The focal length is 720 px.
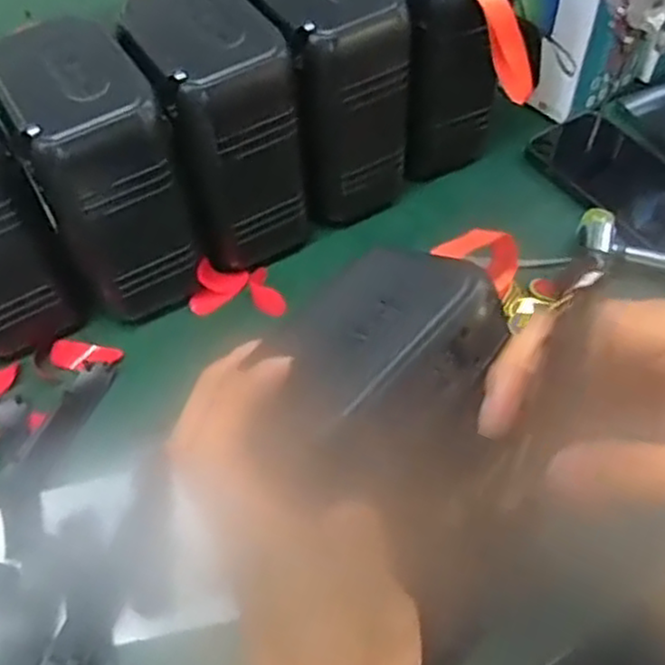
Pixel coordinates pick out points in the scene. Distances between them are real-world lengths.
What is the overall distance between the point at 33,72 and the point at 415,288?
245 millimetres

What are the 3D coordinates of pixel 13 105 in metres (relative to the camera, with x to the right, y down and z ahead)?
(-0.164, -0.116, 0.367)

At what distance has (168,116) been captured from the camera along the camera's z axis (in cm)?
39.3

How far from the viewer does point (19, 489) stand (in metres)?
0.403

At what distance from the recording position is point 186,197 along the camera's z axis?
42.9 centimetres

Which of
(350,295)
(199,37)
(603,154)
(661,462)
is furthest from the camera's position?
(603,154)

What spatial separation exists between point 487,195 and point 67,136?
0.301 m

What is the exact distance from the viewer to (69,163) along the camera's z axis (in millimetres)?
366

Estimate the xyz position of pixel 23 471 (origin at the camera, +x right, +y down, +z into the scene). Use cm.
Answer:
(-17.6, 7.9, 40.8)

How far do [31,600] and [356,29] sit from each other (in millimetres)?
353

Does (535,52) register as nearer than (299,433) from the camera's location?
No

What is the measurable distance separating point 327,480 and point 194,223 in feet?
0.770

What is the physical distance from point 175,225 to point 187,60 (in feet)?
0.320

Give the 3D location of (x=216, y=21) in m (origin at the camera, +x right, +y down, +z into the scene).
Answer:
(-0.066, -0.178, 0.409)

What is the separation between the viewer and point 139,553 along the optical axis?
0.386 meters

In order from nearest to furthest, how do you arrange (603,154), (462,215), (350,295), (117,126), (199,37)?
(350,295) → (117,126) → (199,37) → (462,215) → (603,154)

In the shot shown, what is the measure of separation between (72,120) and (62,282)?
11.4cm

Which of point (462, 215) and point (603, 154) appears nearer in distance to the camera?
point (462, 215)

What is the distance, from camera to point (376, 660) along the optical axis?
24.5cm

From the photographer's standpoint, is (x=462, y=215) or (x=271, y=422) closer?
(x=271, y=422)

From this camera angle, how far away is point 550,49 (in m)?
0.542

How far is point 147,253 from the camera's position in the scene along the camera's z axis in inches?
17.21

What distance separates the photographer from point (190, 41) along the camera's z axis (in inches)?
15.69
